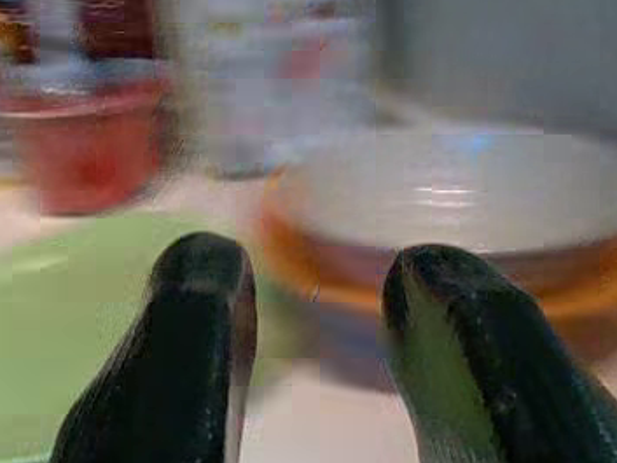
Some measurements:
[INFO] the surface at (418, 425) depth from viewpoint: 4 in
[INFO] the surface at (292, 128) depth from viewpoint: 22 in
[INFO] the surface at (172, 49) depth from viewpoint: 21 in
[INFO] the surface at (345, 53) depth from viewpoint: 21 in
